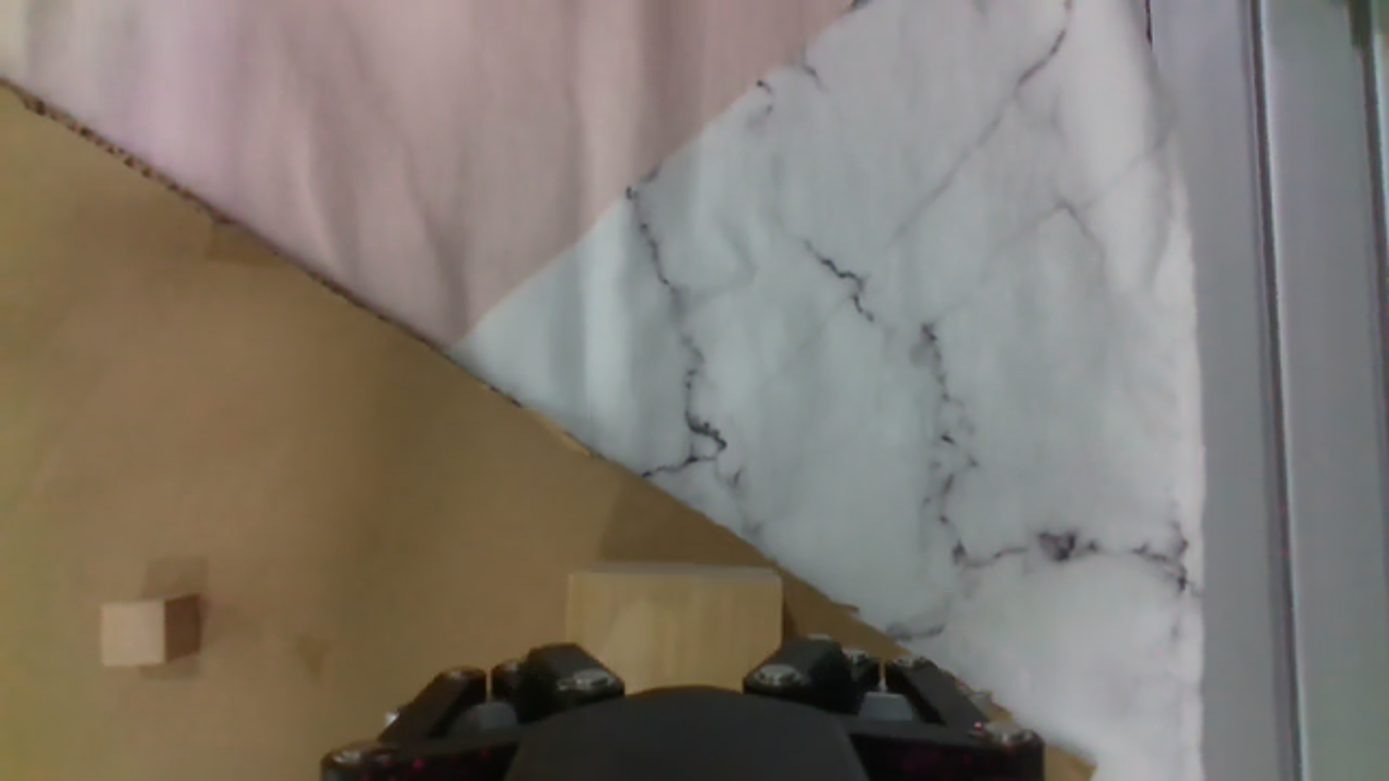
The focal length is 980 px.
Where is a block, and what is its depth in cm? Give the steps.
Location: (678, 621)
Endpoints: (567, 628), (780, 628)
Span in pixels = 780 − 567 = 213 px
Real span ≈ 5.8 cm
Depth = focal length × real span / span in pixels = 980 × 5.8 / 213 = 26.7 cm
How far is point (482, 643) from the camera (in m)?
0.324
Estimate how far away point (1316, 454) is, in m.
0.339
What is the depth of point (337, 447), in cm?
33.2
